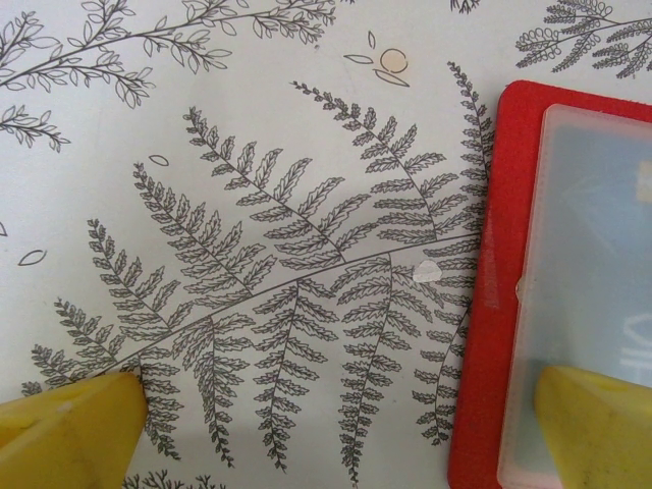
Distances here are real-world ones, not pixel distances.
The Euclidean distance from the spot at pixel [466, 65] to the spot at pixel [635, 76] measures 5 centimetres.
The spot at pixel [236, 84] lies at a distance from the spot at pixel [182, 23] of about 2 centimetres.
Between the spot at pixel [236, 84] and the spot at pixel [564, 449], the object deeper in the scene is the spot at pixel [236, 84].
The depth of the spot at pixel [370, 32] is 11 centimetres.
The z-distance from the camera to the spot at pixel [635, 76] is 11 centimetres.
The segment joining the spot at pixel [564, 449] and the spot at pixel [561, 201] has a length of 6 centimetres.
